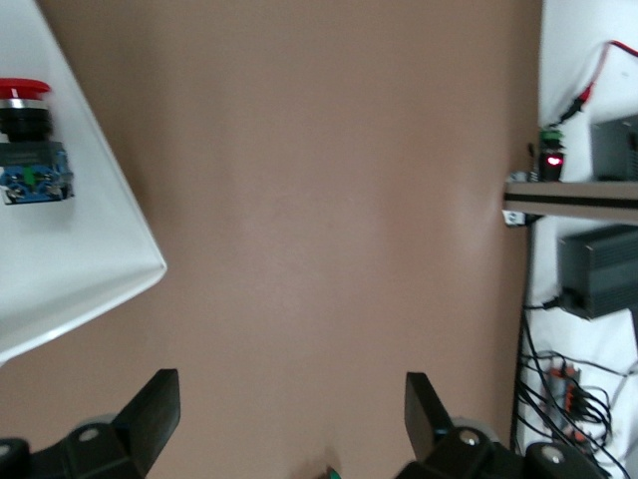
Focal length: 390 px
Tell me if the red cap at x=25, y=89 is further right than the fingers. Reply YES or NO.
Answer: NO
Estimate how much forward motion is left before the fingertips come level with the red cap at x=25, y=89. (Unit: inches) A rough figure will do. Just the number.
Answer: 4
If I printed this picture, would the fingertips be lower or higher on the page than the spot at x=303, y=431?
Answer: higher
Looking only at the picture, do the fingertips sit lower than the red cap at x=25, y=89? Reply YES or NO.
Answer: YES
